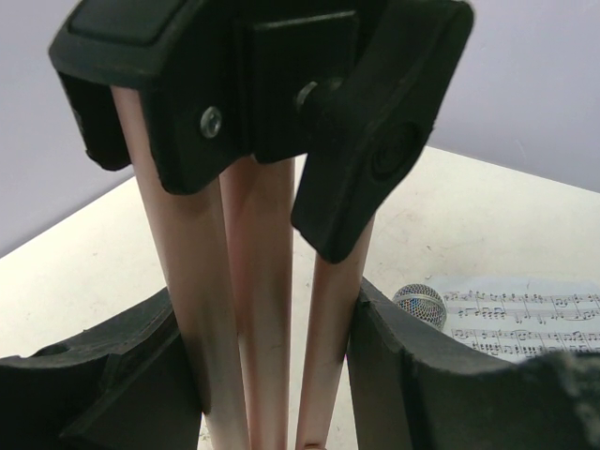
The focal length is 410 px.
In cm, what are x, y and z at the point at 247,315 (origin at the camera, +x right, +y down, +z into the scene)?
(-1.4, 2.4, 10.7)

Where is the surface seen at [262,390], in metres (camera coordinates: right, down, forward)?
(-0.011, 0.051, 0.123)

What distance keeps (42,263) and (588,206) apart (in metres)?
0.678

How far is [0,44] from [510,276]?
1.894 feet

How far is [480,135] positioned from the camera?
0.652 metres

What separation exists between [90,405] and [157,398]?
2.9 centimetres

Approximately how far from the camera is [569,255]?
46.1 centimetres

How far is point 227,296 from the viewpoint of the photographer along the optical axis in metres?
0.089

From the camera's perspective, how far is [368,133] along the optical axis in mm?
62

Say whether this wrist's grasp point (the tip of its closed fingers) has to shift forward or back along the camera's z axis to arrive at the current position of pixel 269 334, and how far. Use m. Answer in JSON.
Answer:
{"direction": "back", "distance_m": 0.038}

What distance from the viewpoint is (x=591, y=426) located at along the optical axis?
30mm

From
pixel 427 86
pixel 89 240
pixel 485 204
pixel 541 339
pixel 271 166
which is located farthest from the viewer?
pixel 485 204

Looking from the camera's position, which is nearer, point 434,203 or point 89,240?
point 89,240

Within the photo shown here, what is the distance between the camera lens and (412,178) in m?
0.580

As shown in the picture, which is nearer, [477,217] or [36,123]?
[36,123]

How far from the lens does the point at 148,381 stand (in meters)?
0.076

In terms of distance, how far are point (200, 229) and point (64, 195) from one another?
52.9 centimetres

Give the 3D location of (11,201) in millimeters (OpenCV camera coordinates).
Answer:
(-338, -28, 464)

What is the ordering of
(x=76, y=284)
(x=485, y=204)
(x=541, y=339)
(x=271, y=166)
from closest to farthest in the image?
(x=271, y=166) < (x=541, y=339) < (x=76, y=284) < (x=485, y=204)

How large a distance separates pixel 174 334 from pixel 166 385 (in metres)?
0.011

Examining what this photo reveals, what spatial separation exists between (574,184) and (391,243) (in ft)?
1.119

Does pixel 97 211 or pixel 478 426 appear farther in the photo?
pixel 97 211

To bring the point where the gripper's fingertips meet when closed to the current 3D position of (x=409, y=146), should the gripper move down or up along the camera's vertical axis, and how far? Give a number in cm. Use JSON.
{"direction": "up", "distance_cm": 3.2}

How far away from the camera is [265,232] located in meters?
0.093

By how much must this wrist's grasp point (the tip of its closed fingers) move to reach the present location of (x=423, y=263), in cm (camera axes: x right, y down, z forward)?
(14.6, 2.5, 30.7)

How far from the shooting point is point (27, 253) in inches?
18.70

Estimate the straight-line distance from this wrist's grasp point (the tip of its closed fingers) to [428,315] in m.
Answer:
0.240
